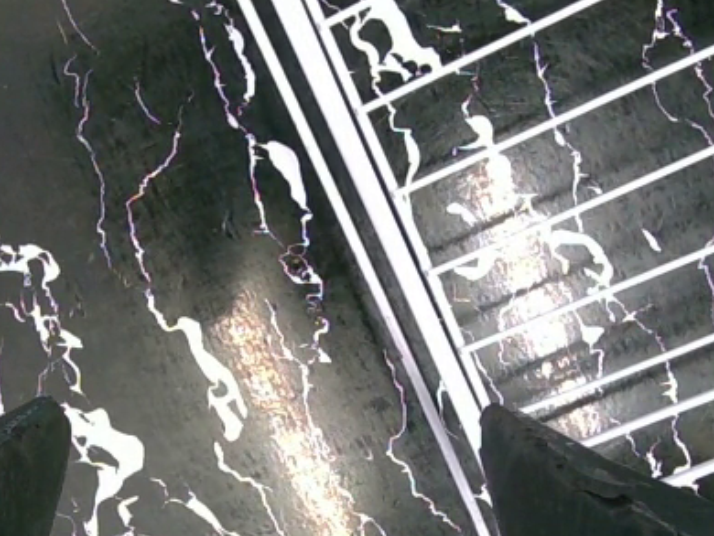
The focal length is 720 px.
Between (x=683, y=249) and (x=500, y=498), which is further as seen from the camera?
(x=683, y=249)

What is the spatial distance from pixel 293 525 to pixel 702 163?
0.20 m

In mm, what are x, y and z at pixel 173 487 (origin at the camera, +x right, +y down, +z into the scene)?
(-74, 89, 277)

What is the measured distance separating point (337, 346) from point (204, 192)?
2.99 inches

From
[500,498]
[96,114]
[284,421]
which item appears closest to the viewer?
[500,498]

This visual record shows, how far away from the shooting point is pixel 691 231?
10.64 inches

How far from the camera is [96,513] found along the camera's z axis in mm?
277

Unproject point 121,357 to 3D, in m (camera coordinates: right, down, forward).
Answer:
(-0.091, 0.035, 0.267)

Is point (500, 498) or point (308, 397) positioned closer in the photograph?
point (500, 498)

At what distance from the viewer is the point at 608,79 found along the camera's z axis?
0.26 meters

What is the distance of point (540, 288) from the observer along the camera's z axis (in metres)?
0.27

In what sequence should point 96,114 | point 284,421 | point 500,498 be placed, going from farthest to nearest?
1. point 284,421
2. point 96,114
3. point 500,498

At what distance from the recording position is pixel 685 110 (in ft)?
0.86

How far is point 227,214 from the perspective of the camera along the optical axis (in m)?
0.26

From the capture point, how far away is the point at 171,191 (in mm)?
259

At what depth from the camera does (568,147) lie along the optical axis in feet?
0.86

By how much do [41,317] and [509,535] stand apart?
202 millimetres

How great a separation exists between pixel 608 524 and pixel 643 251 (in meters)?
0.19

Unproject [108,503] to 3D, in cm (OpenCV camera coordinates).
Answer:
(-10.1, 9.6, 27.6)

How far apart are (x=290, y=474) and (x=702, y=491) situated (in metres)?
0.16

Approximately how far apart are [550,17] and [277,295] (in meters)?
0.14

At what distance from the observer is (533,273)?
270 millimetres
